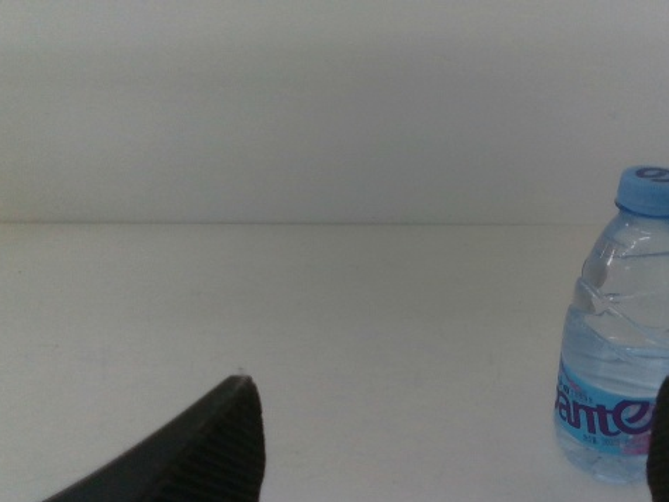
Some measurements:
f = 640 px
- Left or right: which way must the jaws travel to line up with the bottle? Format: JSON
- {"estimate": "right"}
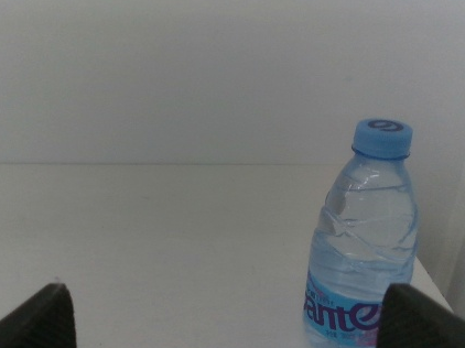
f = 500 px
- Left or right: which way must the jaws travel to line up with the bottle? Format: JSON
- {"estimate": "right"}
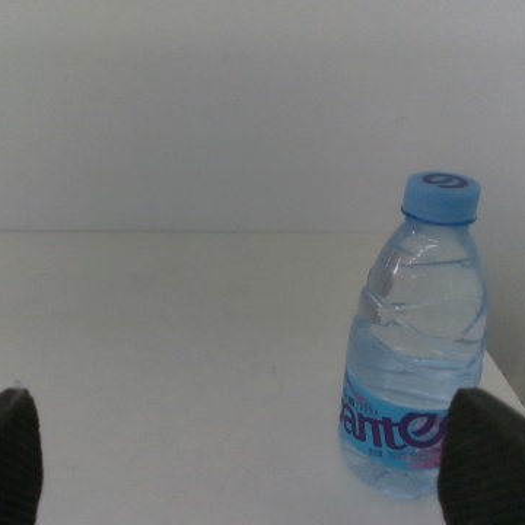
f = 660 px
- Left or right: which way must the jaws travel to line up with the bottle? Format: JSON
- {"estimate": "right"}
